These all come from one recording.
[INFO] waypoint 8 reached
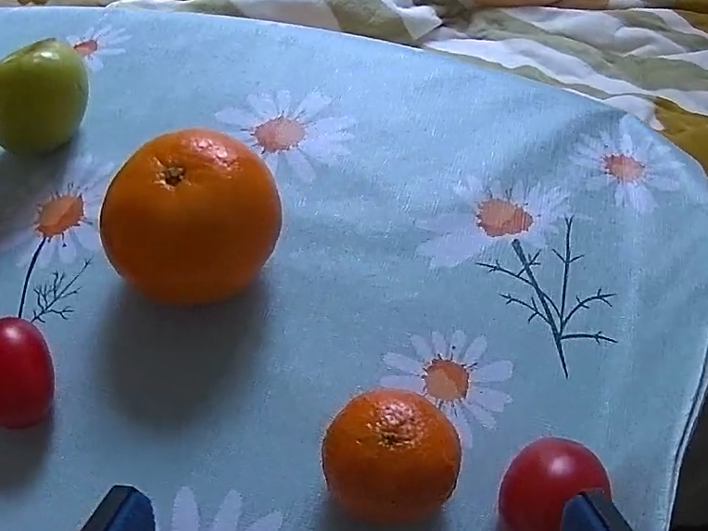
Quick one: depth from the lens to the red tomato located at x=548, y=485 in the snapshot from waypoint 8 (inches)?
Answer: Estimated at 5.5 inches.
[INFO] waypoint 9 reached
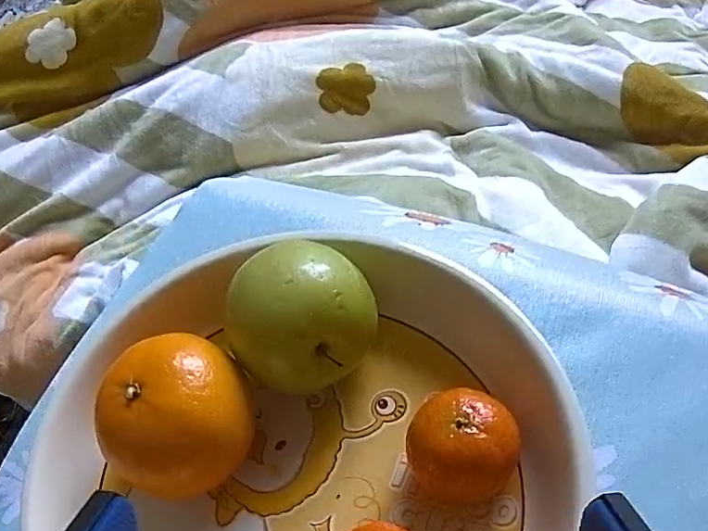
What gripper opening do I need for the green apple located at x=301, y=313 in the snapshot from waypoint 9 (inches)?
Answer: 2.1 inches or so.
